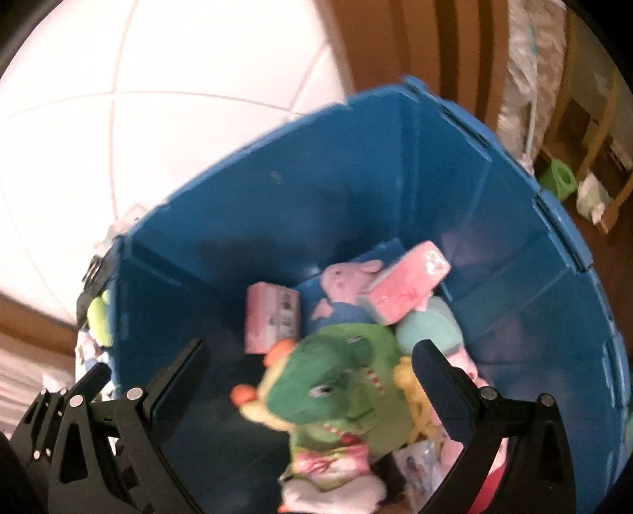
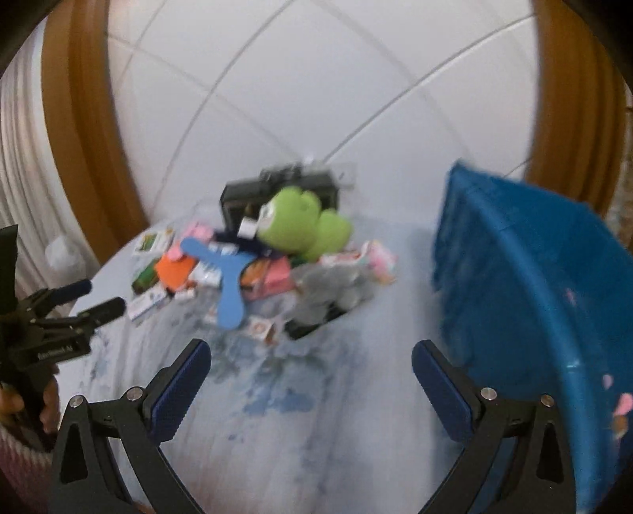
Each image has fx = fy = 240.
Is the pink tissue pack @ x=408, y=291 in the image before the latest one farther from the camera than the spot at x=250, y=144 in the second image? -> No
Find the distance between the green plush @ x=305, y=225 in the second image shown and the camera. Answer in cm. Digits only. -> 48
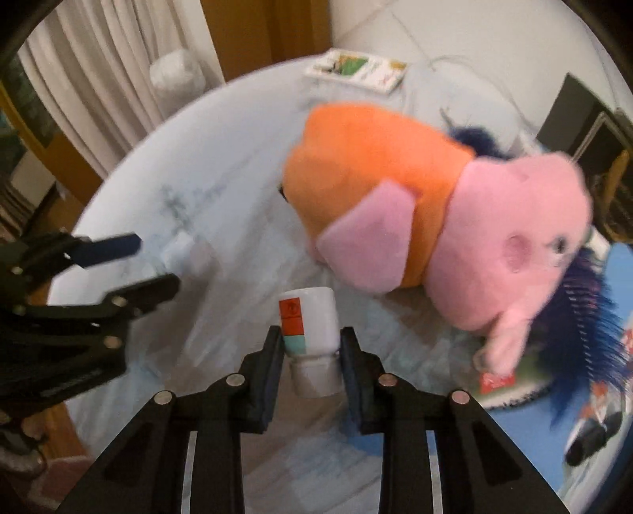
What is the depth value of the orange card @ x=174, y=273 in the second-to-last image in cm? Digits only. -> 52
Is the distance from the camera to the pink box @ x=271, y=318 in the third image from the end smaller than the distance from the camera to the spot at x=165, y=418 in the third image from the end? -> No
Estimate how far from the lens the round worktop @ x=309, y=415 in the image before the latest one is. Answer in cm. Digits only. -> 34
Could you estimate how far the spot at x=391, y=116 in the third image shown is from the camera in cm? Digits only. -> 12
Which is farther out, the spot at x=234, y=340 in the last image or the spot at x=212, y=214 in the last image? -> spot at x=212, y=214 in the last image
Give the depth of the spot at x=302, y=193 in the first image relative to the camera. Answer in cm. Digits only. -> 30
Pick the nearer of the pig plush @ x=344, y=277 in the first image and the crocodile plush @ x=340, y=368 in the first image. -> crocodile plush
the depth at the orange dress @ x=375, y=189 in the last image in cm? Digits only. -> 10
